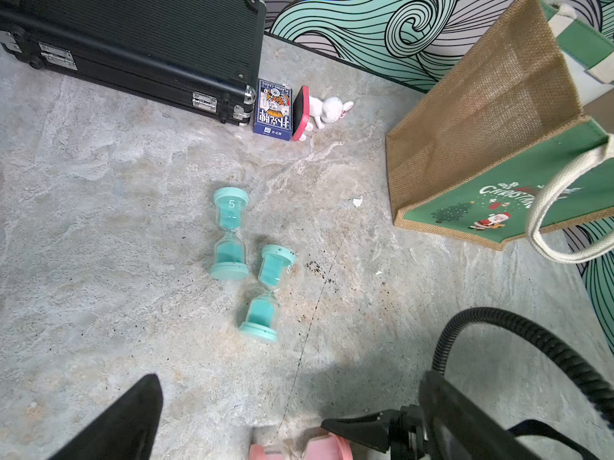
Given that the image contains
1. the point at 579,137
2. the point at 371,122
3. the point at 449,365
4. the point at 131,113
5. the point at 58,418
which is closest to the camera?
the point at 58,418

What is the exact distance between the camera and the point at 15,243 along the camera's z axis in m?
0.241

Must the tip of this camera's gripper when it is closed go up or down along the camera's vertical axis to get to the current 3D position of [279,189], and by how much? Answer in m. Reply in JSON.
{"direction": "up", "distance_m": 0.107}

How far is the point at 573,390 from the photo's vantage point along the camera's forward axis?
0.469 meters

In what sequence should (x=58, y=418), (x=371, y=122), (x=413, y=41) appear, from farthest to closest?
1. (x=413, y=41)
2. (x=371, y=122)
3. (x=58, y=418)

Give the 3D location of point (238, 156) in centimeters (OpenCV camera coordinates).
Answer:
(-10.1, -10.0, 37.4)

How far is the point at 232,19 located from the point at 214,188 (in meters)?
0.243

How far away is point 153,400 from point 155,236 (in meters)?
0.251

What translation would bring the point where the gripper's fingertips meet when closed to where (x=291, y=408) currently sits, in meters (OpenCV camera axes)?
(-0.012, 0.137, 0.194)

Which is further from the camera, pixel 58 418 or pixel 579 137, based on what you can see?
pixel 579 137

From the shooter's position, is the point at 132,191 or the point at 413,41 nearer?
the point at 132,191

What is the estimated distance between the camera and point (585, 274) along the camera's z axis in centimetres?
63.9

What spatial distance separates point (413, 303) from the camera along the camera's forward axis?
15.91 inches

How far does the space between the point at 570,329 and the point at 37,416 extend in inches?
31.59

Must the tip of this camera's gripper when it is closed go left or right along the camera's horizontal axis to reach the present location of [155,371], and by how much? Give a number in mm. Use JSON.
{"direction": "left", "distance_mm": 149}

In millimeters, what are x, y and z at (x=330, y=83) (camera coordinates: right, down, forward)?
(43, -266, 509)

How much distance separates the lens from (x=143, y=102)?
0.345 meters

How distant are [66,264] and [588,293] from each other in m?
0.971

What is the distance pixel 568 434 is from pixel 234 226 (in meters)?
0.599

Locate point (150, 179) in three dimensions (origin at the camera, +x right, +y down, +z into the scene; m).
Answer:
(-0.199, -0.059, 0.313)

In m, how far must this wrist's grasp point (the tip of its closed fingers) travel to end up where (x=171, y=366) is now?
0.228

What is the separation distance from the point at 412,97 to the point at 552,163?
1.197ft

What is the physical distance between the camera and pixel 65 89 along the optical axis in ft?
1.019

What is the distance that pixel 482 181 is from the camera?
1.154 ft

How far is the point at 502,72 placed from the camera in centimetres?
32.4

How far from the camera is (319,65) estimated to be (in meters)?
0.515

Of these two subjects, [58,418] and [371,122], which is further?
[371,122]
